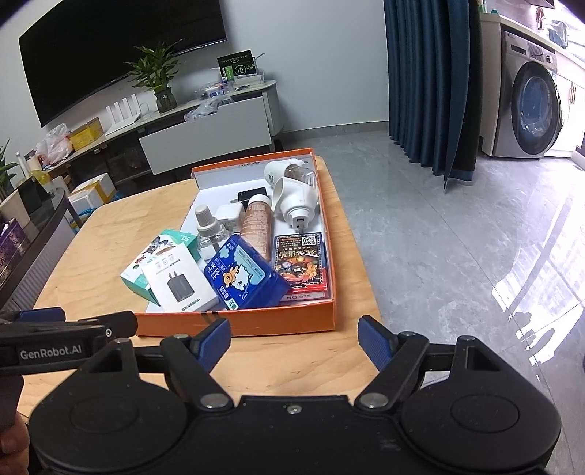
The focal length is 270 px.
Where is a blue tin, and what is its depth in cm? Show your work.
Position in the image: (245, 278)
Edge pixels: (221, 301), (265, 259)
Apparent size = √((265 − 221)² + (301 − 259)²) = 61 px
Real size ≈ 5.8 cm
Depth = focal length × real size ÷ apparent size = 270 × 5.8 ÷ 61 = 25.7 cm
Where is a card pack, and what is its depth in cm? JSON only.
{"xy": [301, 263], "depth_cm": 28.6}
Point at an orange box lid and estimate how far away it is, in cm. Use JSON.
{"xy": [256, 321], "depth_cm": 22.8}
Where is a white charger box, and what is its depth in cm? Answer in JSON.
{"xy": [179, 281], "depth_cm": 26.2}
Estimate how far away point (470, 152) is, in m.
0.919
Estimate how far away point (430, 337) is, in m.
0.605
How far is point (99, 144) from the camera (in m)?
1.069
